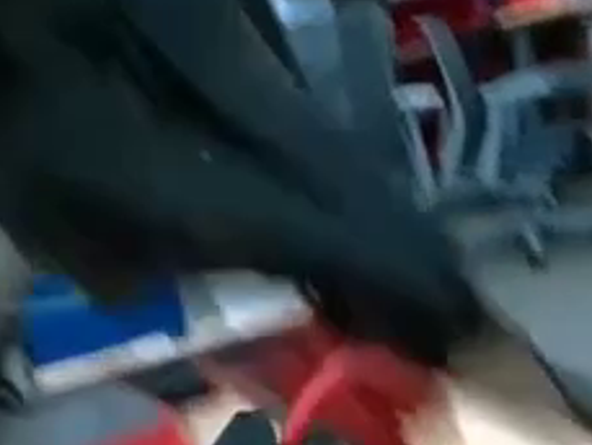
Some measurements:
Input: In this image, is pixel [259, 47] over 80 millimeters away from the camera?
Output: Yes
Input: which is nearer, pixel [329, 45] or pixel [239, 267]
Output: Pixel [239, 267]
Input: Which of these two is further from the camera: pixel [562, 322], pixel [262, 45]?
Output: Pixel [562, 322]
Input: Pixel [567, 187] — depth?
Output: Approximately 3942 millimeters
